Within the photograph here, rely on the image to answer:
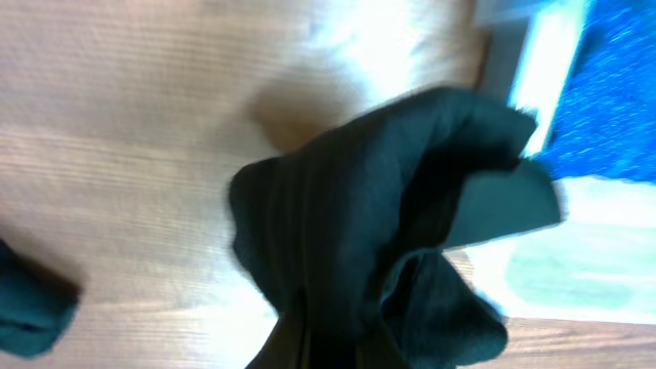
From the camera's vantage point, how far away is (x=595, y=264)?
36.1cm

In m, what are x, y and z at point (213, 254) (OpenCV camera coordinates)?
(-0.115, 0.068, 0.327)

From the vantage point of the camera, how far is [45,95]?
0.273m

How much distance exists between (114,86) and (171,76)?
0.049 m

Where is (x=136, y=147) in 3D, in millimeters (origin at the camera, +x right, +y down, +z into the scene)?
(-170, -34, 291)

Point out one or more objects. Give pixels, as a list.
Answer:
- black garment [390,237]

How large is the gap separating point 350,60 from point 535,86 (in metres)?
0.141

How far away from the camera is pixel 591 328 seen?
39.1 centimetres

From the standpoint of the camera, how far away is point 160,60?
0.272 metres

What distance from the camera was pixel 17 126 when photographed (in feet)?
0.916

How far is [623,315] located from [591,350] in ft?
0.185

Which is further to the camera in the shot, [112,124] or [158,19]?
[112,124]

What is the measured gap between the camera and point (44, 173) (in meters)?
0.292

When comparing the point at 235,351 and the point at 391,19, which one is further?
the point at 235,351

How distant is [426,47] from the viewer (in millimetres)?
282

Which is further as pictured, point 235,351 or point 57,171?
point 235,351

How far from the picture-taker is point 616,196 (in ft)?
1.100

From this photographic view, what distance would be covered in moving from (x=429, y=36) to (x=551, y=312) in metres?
0.331
